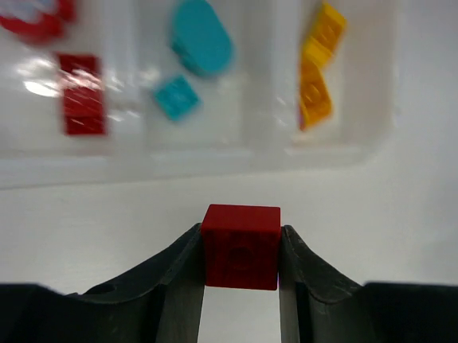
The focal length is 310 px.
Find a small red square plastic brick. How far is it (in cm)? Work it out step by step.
Location: (240, 256)
Edges: (238, 288), (242, 205)
Size in pixels = √((242 − 238)² + (288 − 205)²) = 83 px
Real size ≈ 3.6 cm
Depth = focal length × real size ÷ size in pixels = 310 × 3.6 ÷ 83 = 13.4 cm
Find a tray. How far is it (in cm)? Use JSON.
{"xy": [199, 163], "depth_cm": 27.2}
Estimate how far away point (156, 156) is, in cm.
24.9
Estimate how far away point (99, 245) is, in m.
0.29
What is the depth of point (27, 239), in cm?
27.2
